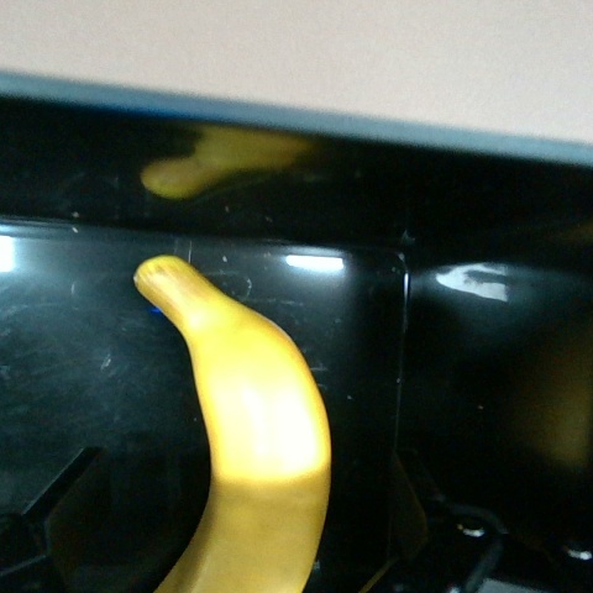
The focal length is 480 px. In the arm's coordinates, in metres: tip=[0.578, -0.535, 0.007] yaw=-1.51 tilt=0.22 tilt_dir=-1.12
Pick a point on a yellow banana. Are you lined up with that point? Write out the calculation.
Yellow banana: pixel (252, 433)
Where the gripper would land: (250, 482)
Gap right in the image ≈ -0.002 m
Gap up in the image ≈ 0.025 m
Image right, in the arm's axes = (cos(yaw), sin(yaw)) = (cos(-1.51), sin(-1.51)) = (0.061, -0.998)
Image up, in the arm's axes = (-sin(yaw), cos(yaw)) = (0.998, 0.061)
Move = gap right × image right + gap up × image up = -0.002 × (0.061, -0.998) + 0.025 × (0.998, 0.061) = (0.025, 0.004) m
New position = tip + move = (0.578, -0.535) + (0.025, 0.004) = (0.603, -0.531) m
Length of the move = √(0.025² + 0.004²) = 0.025 m
Lined up (within 0.02 m)? 0.025 ≥ 0.02, so no
